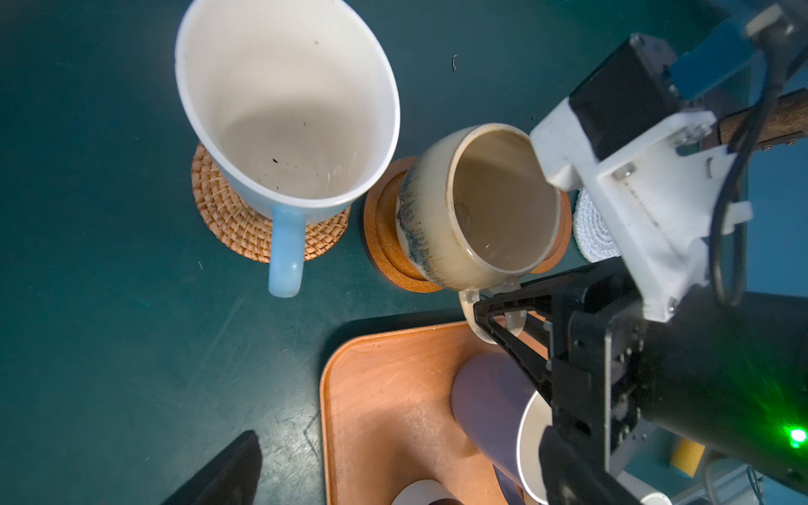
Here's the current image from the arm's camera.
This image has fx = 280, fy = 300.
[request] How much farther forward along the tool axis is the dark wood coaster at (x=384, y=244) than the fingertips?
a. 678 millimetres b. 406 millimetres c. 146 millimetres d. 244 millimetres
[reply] c
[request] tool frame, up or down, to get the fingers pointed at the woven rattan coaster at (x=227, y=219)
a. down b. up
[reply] b
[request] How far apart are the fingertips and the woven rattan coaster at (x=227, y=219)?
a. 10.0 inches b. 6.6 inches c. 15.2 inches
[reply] b
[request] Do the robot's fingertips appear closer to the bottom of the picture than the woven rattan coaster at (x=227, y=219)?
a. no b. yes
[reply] b
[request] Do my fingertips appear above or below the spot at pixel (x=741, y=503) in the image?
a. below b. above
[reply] b
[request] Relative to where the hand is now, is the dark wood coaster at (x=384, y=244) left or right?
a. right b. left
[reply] b
